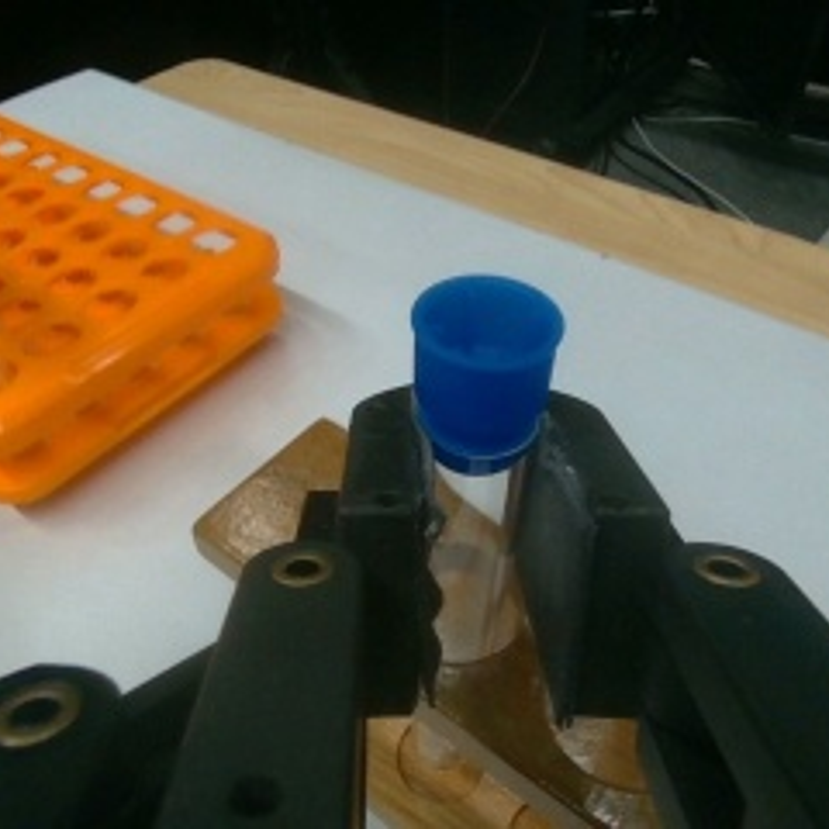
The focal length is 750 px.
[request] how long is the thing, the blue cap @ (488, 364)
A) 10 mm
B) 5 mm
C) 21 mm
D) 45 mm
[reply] C
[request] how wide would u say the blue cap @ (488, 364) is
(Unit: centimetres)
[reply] 1.4 cm.
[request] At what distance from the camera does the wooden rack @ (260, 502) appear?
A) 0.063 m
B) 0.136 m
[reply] B
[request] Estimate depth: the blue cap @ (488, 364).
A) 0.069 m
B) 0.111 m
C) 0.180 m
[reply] A
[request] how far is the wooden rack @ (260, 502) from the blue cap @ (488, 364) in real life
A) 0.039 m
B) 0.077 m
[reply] B
